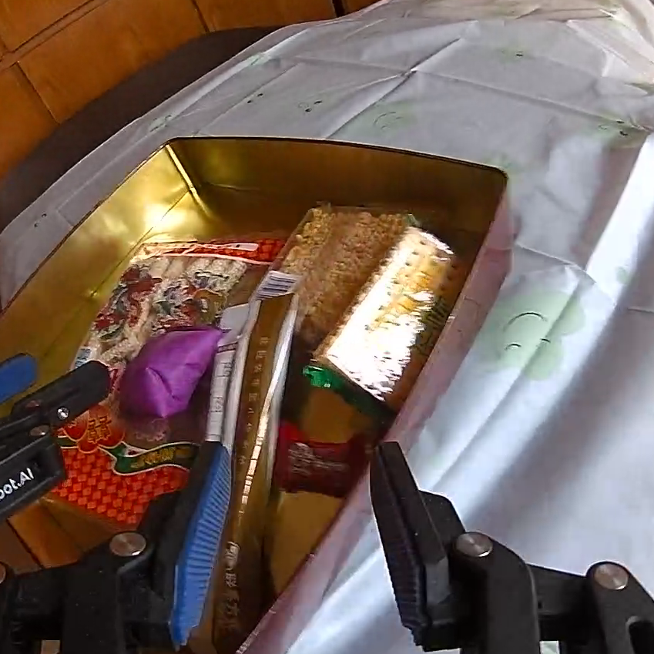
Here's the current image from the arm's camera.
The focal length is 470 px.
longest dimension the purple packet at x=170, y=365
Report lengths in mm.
Approximately 52 millimeters.
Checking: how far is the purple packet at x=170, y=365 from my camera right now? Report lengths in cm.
Approximately 22.9 centimeters.
